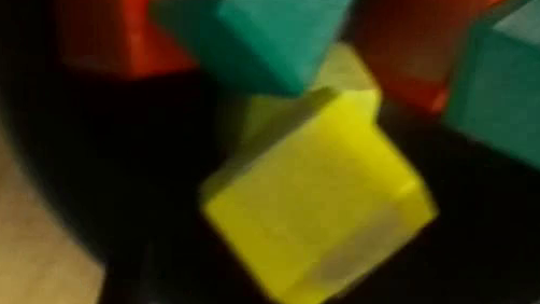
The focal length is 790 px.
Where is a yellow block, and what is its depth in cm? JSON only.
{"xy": [315, 199], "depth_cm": 17.0}
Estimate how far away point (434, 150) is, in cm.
23.1
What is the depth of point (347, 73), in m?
0.192
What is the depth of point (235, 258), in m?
0.193
